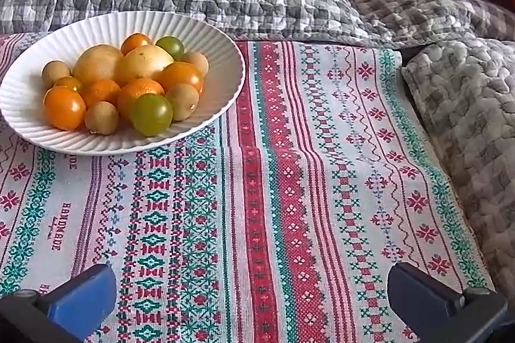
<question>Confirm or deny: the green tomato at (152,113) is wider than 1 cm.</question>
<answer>yep</answer>
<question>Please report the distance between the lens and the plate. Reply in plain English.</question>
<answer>31.8 cm.</answer>
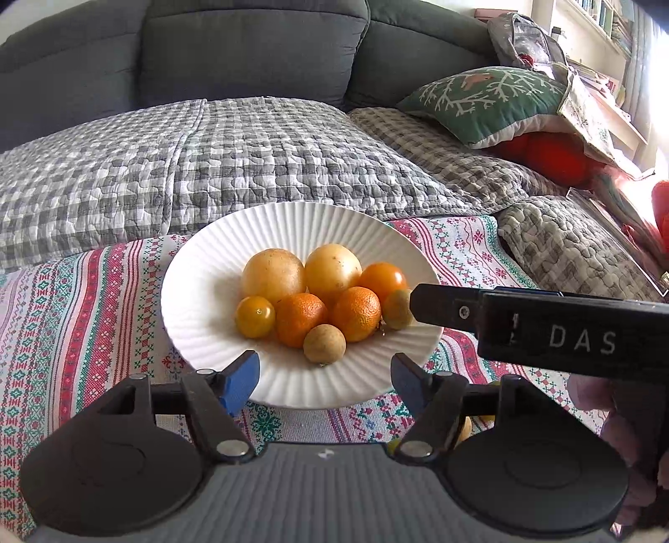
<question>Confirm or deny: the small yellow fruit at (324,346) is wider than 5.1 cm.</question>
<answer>nope</answer>
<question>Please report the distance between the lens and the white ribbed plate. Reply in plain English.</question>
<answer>22.4 cm.</answer>
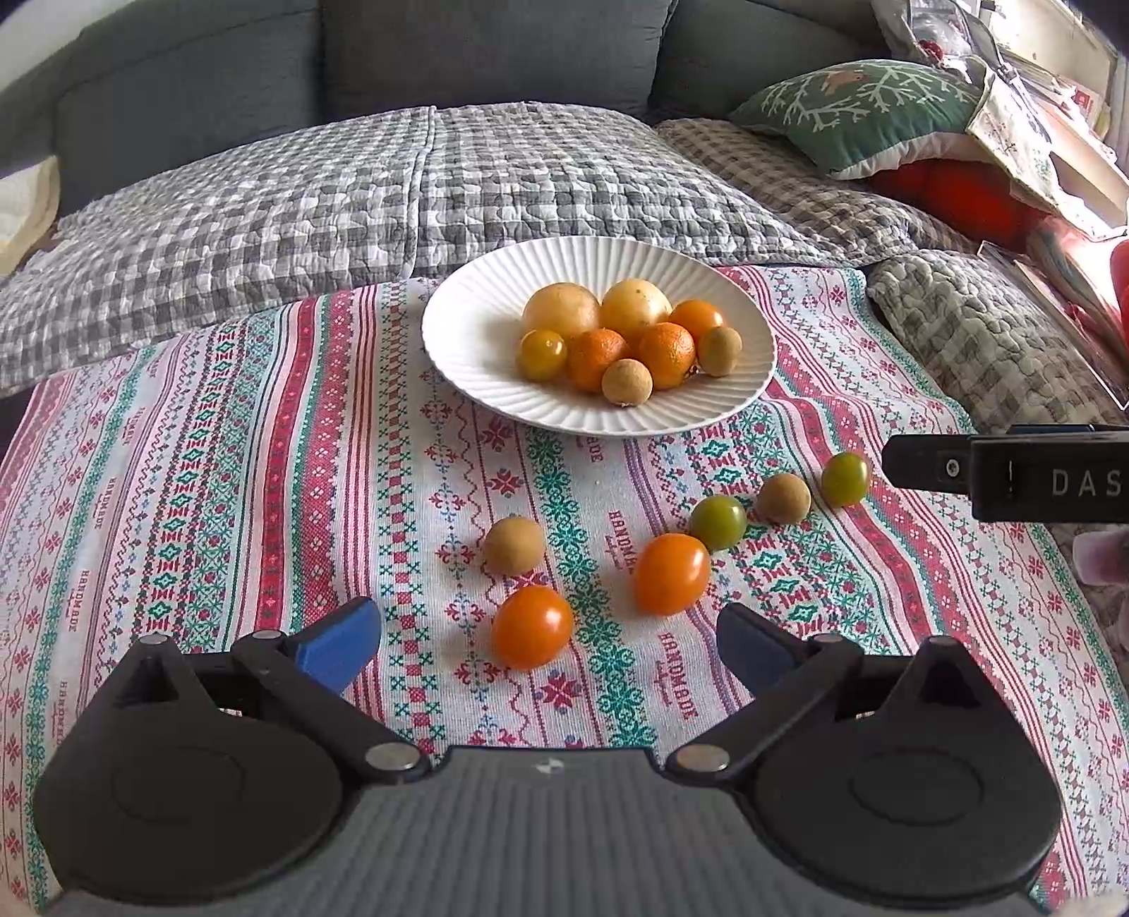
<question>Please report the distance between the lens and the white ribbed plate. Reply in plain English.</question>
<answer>32.1 cm.</answer>
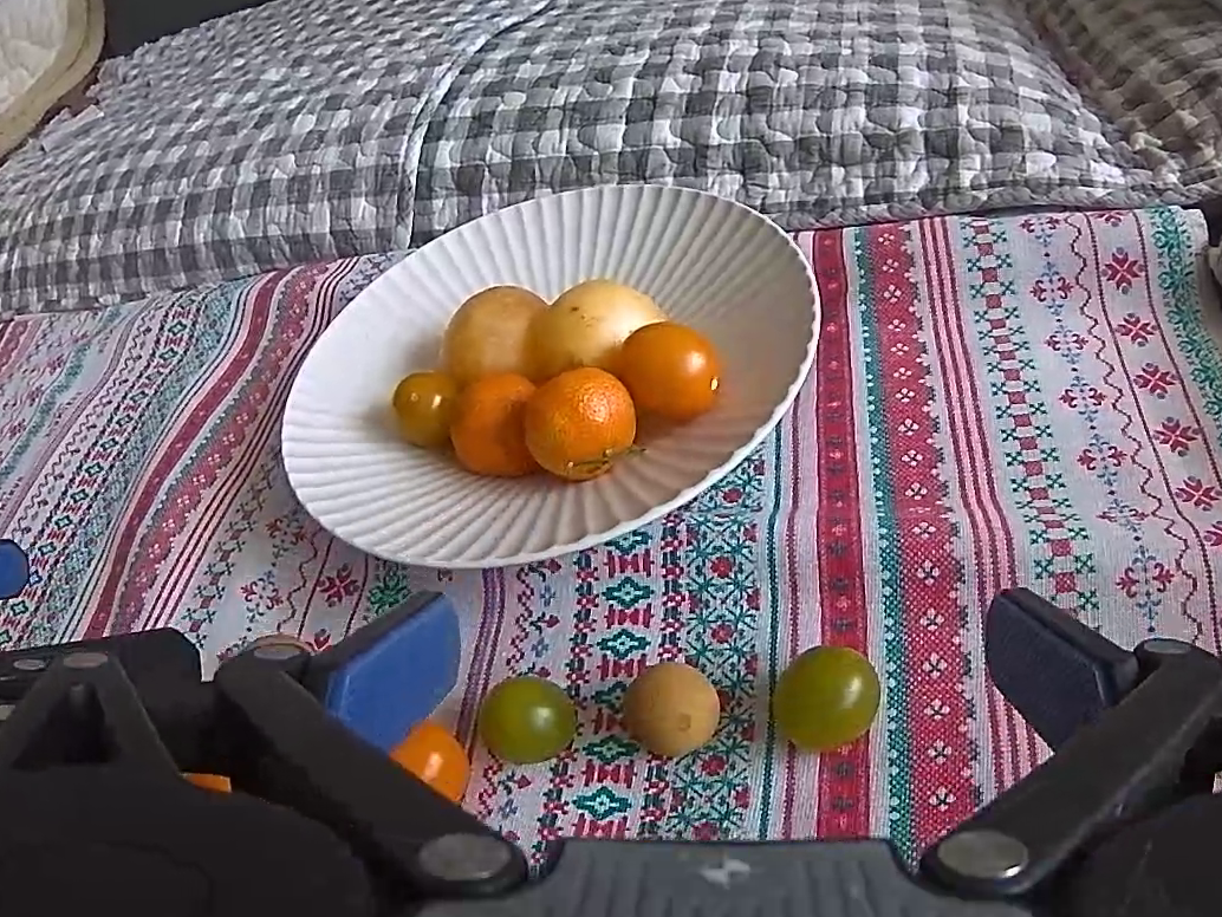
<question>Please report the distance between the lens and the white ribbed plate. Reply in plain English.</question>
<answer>35.9 cm.</answer>
